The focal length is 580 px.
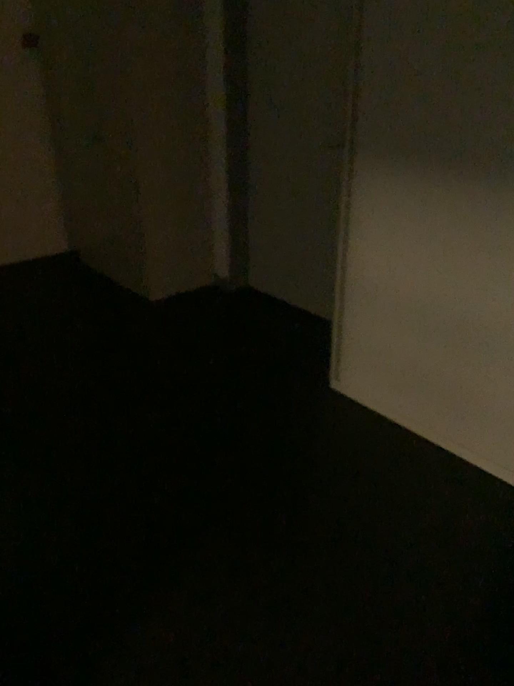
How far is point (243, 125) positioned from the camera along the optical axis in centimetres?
346

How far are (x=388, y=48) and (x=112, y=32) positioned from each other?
70.7 inches

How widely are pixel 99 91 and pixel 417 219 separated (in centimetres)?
226

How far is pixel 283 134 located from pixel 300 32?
1.71 ft

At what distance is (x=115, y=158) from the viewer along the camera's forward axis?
3520 mm

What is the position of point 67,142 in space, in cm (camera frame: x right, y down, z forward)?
(-132, -135, 403)

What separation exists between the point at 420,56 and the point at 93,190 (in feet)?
8.39

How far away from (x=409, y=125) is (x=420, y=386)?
987 millimetres

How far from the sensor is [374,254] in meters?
2.31

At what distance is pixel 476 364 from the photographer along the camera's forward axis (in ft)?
6.82

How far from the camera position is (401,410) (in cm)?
242

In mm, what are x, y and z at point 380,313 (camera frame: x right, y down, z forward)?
(513, -91, 2381)

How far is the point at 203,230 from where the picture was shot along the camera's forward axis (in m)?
3.80

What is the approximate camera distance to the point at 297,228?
3.40 m

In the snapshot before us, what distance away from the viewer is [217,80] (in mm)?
3375

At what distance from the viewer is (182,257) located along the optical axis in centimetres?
378

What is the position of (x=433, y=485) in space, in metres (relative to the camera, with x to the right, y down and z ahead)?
(0.65, 0.55, 2.11)

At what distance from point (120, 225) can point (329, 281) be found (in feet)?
4.63
